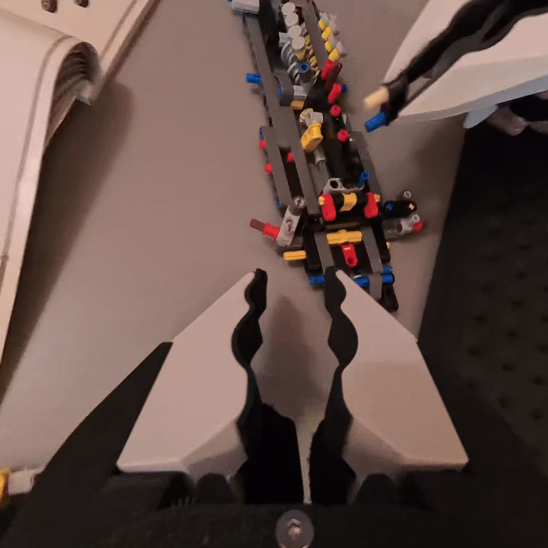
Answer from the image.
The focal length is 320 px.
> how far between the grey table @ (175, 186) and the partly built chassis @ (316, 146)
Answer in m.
0.088
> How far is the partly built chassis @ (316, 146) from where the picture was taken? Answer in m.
0.204
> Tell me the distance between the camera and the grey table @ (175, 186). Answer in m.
0.193
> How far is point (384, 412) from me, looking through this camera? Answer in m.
0.068
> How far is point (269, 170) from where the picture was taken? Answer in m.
0.199
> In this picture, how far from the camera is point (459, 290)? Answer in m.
0.186
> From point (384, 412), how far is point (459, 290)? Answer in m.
0.150
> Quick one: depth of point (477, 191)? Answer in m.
0.216
